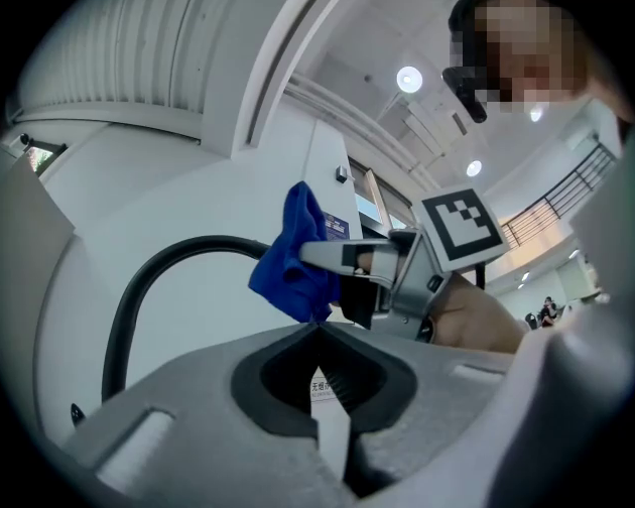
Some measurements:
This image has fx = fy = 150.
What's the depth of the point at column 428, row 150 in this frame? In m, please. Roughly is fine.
Around 2.96 m.

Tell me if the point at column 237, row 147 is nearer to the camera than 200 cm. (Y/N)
Y.

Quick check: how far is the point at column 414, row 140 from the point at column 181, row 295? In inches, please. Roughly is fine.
Around 187 in.

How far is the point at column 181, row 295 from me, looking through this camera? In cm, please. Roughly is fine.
Around 44 cm.

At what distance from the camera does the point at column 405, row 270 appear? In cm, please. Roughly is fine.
Around 10 cm.

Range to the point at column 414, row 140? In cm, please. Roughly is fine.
Around 282 cm.

